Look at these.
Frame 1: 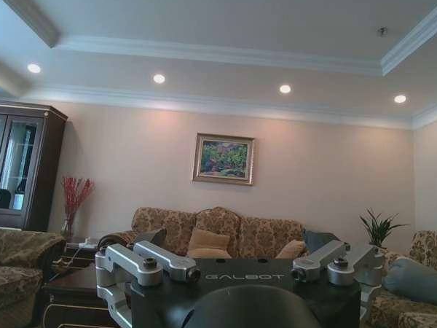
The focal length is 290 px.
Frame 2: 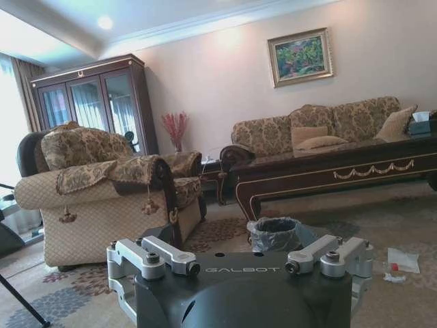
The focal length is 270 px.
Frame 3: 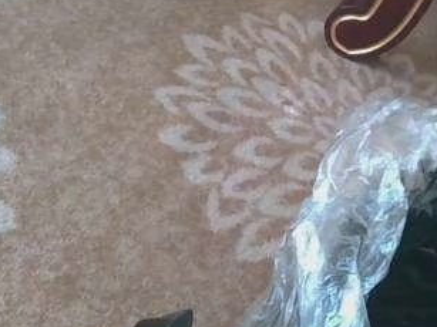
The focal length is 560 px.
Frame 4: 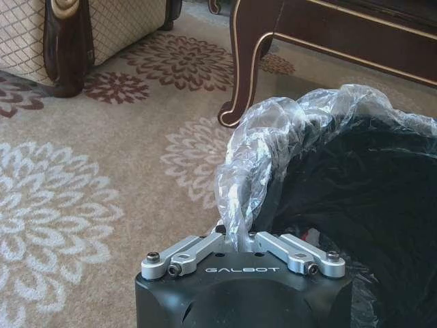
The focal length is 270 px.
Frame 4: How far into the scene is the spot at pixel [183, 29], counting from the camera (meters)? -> Estimated at 1.5 m.
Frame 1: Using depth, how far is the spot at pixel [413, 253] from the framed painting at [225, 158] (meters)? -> Around 2.3 m.
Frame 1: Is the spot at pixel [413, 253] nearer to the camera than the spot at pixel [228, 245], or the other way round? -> The spot at pixel [413, 253] sits closer.
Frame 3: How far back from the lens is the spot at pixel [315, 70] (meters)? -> I'd estimate 0.7 m.
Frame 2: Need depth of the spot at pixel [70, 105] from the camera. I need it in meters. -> I'd say 3.7 m.
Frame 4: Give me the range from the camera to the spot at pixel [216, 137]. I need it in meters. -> The camera is 0.8 m from the spot at pixel [216, 137].
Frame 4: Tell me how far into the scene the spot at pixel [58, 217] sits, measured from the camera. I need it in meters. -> 0.5 m.
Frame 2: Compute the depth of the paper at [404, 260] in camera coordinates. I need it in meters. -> The depth is 1.2 m.
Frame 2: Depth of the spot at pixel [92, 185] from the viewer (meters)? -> 1.5 m or so.
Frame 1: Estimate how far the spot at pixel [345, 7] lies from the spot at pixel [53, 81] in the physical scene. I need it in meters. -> Straight line: 3.6 m.
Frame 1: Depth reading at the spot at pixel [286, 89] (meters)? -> Around 3.5 m.
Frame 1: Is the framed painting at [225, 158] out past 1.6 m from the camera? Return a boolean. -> True
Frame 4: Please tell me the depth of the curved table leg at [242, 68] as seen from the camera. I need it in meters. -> 0.8 m from the camera.
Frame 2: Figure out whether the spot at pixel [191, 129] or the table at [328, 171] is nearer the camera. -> I'd say the table at [328, 171].
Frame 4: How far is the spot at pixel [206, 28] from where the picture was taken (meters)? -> 1.6 m, roughly.
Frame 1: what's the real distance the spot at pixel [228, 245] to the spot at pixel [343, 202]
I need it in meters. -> 1.6 m
